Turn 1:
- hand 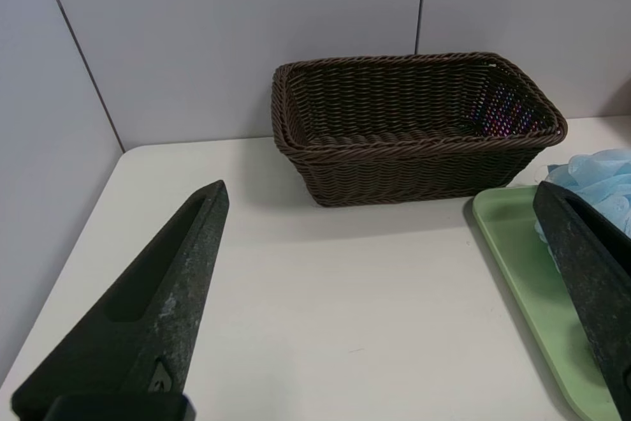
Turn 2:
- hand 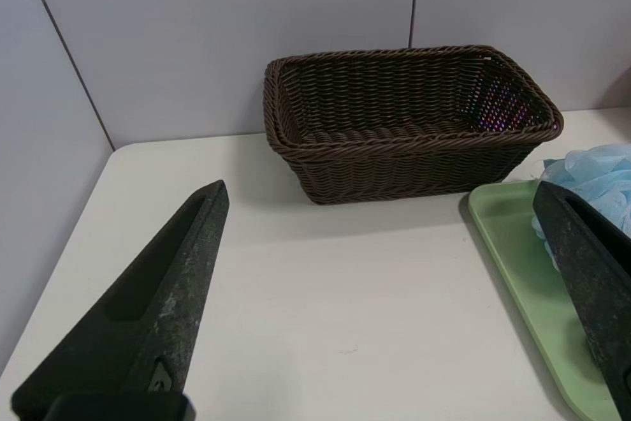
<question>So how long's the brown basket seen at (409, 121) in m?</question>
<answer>0.293 m.</answer>
